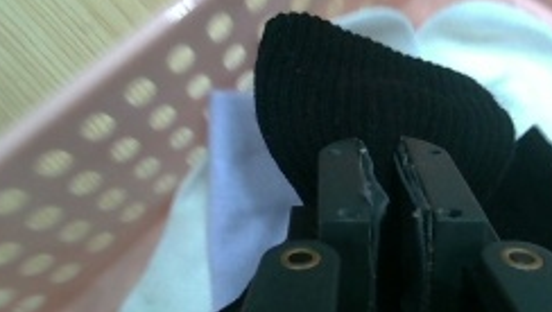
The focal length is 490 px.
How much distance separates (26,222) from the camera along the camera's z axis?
0.490ft

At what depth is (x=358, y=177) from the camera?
0.089m

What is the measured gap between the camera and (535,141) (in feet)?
0.527

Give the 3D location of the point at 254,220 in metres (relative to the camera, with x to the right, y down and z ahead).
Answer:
(-0.007, 0.022, 0.171)

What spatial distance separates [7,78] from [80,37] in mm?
38

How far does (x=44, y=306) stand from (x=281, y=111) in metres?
0.123

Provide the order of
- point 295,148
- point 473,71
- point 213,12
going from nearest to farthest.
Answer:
point 295,148 → point 213,12 → point 473,71

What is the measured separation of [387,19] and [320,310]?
0.480ft

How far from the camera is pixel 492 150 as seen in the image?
4.63 inches

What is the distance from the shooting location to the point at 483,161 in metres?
0.115

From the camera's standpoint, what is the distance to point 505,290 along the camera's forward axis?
0.060 metres

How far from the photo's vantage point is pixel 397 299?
0.087 meters

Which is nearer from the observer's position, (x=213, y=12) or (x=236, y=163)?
(x=213, y=12)

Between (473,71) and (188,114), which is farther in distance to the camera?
(473,71)

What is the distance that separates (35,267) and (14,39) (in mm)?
136

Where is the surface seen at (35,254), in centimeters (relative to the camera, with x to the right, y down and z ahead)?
(-7.4, 3.1, 16.2)

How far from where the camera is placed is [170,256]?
189mm

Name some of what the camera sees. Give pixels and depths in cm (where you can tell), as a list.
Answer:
- white socks [523, 73]: 18.9 cm
- basket wall [84, 175]: 15.3 cm
- black sock [367, 93]
